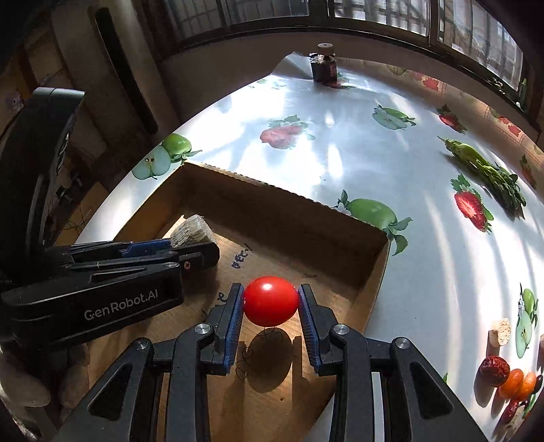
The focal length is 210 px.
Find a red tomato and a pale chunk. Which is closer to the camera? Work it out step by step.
Red tomato: at (271, 301), depth ≈ 10.6 cm
Pale chunk: at (192, 231), depth ≈ 14.8 cm
Compare the depths: 10.6 < 14.8
Closer: red tomato
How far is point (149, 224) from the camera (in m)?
0.190
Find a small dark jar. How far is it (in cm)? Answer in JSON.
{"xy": [325, 65], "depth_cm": 32.3}
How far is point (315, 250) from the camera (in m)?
0.162
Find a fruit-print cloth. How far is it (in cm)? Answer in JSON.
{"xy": [357, 153], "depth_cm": 22.2}
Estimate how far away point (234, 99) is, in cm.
31.6
